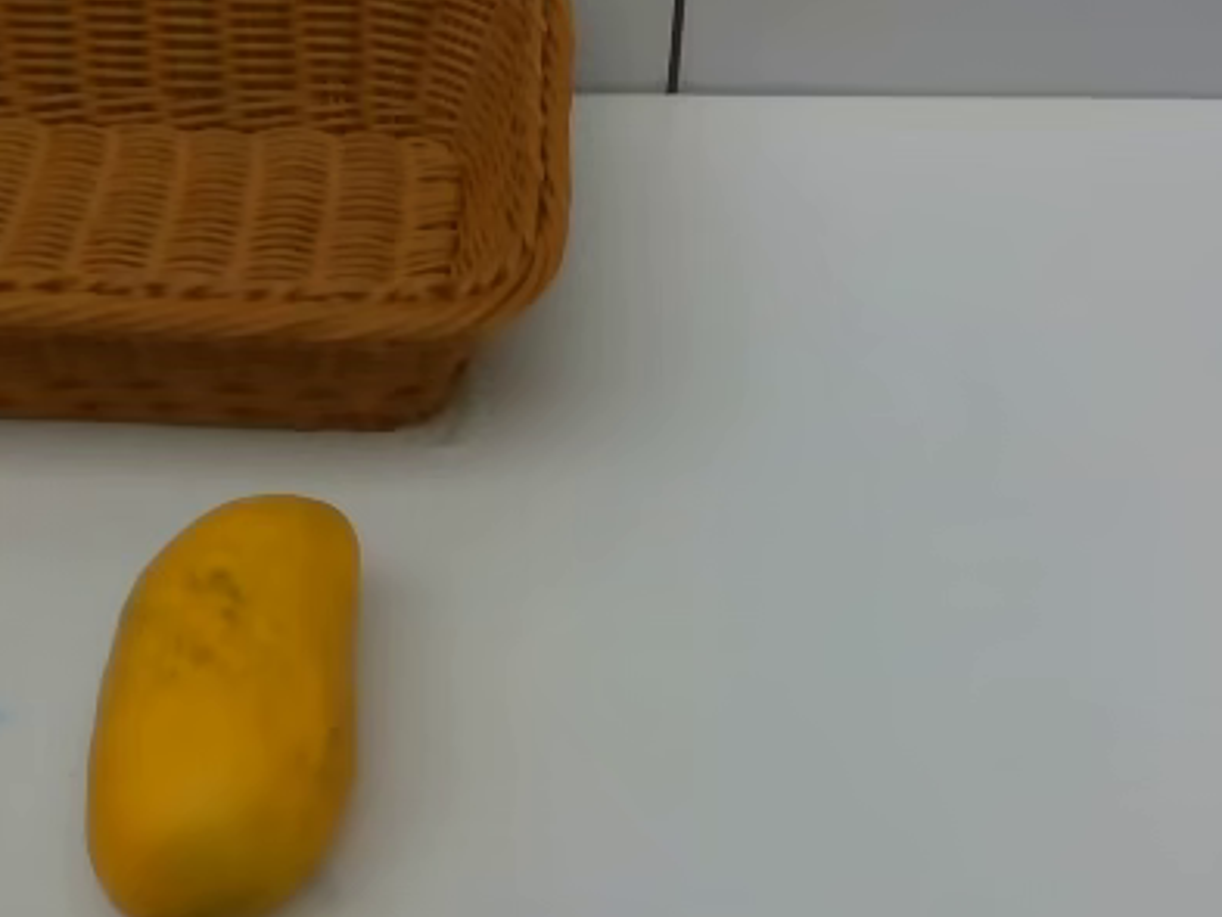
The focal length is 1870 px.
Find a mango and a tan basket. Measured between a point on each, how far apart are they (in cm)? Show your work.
Mango: at (228, 704), depth: about 40.7 cm
Tan basket: at (41, 175), depth: about 60.1 cm
Offset in the image plane: about 18.4 cm
Depth offset = 60.1 - 40.7 = 19.4 cm
Straight-line distance = sqrt(offset in the image plane^2 + depth offset^2) = sqrt(18.4^2 + 19.4^2) = 26.7 cm
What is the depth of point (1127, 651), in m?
0.480
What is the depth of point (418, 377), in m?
0.500
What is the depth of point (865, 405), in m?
0.538
